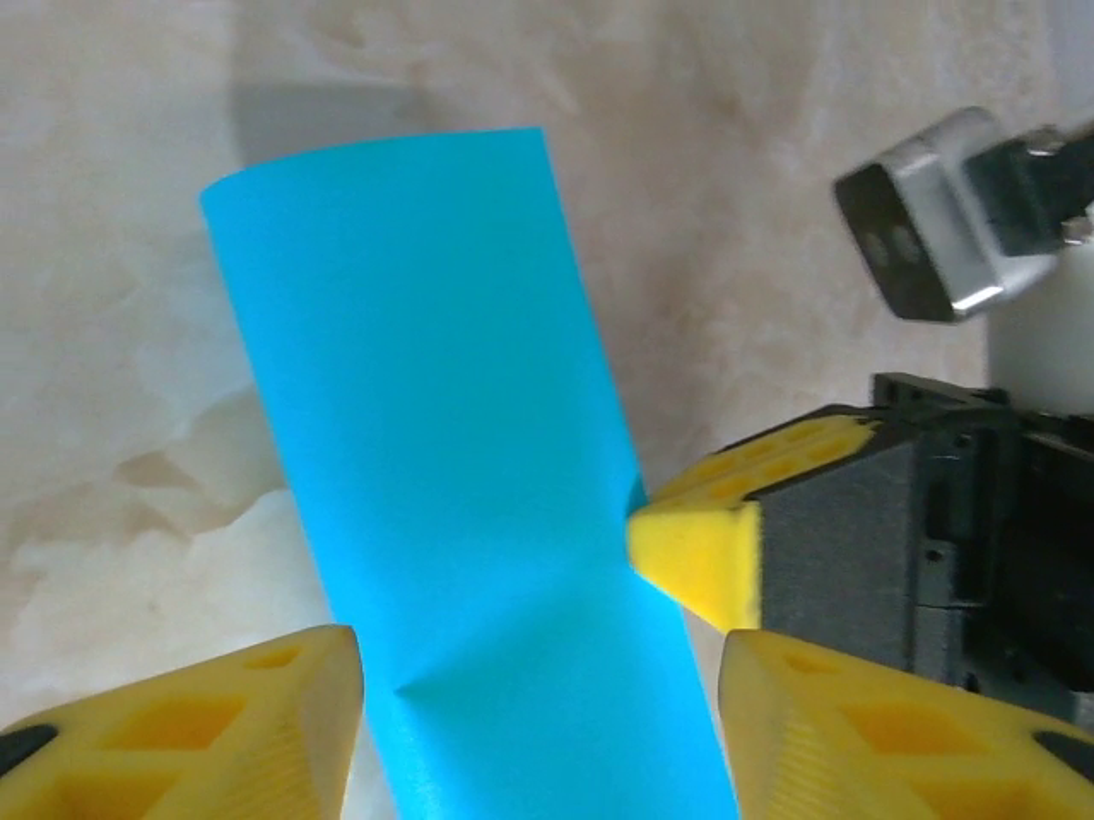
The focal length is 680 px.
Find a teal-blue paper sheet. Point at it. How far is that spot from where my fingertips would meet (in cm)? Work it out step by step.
Where the fingertips would meet: pixel (541, 661), depth: about 9.4 cm
Teal-blue paper sheet: pixel (416, 316), depth: about 14.5 cm
Ahead = object depth - fingertip depth = 14.5 - 9.4 = 5.1 cm
Right of the fingertips: about -2.7 cm
Down from the fingertips: about -5.6 cm
Total distance = sqrt(ahead^2 + right^2 + down^2) = sqrt(5.1^2 + (-2.7)^2 + (-5.6)^2) = 8.0 cm
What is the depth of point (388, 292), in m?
0.143
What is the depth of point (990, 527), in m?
0.142
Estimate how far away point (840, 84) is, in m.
0.304
